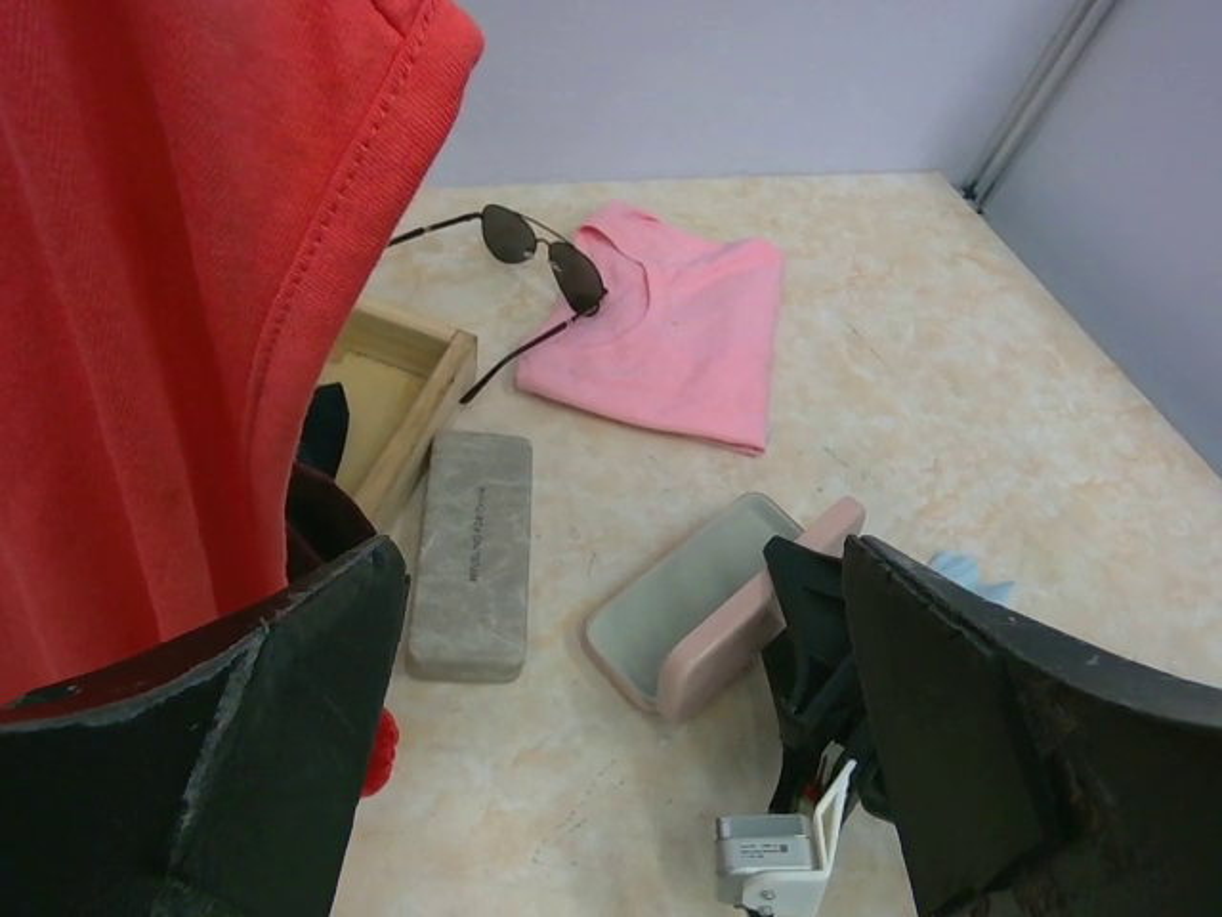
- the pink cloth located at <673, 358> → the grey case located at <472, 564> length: 246 mm
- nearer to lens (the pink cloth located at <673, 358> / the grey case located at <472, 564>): the grey case
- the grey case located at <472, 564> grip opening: 64 mm
